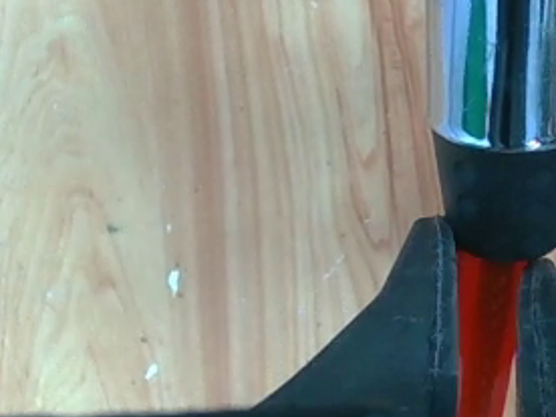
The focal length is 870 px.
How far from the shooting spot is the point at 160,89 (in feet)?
0.923

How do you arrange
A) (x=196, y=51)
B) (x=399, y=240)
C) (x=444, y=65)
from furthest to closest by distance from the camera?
(x=196, y=51) > (x=399, y=240) > (x=444, y=65)

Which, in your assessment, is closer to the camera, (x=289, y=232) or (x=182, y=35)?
(x=289, y=232)

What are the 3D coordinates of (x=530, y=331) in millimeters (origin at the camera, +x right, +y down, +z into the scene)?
(30, 15, 103)

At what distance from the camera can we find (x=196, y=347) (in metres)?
0.264

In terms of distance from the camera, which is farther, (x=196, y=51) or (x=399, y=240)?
(x=196, y=51)

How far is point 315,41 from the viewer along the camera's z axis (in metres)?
0.264

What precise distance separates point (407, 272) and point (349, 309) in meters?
0.132

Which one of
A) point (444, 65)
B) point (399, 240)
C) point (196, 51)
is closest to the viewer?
point (444, 65)

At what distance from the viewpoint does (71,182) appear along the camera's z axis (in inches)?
11.34

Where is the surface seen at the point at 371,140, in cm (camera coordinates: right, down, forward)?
(2.7, -2.0, 25.2)

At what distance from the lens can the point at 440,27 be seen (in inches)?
4.61

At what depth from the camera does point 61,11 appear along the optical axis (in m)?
0.300

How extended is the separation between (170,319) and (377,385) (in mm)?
184

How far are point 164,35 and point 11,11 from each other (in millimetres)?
56

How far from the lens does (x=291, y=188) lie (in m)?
0.260

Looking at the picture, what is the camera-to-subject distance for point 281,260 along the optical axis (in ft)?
0.845

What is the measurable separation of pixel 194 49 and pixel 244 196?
0.163 feet

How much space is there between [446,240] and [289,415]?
0.307ft

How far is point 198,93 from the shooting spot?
0.276 metres

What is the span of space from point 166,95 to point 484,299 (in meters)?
0.173

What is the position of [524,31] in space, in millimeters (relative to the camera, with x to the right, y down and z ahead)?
(32, -23, 108)
